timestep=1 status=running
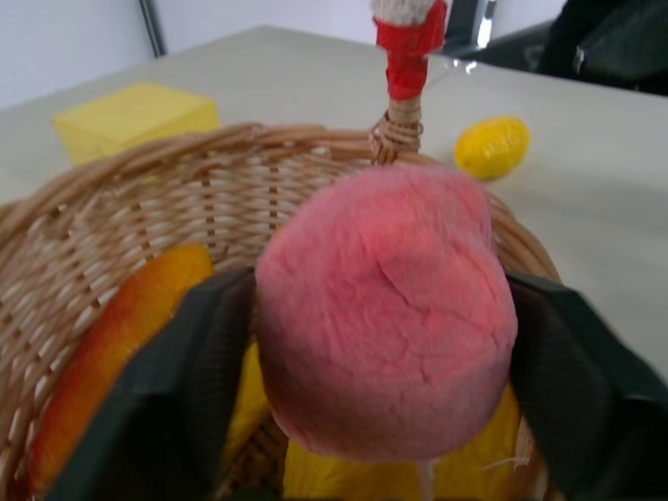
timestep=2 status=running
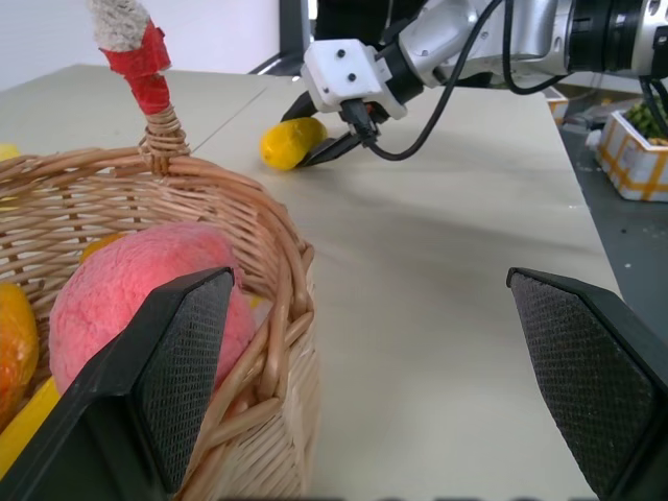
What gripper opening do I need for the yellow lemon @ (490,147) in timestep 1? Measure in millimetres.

67 millimetres or so.

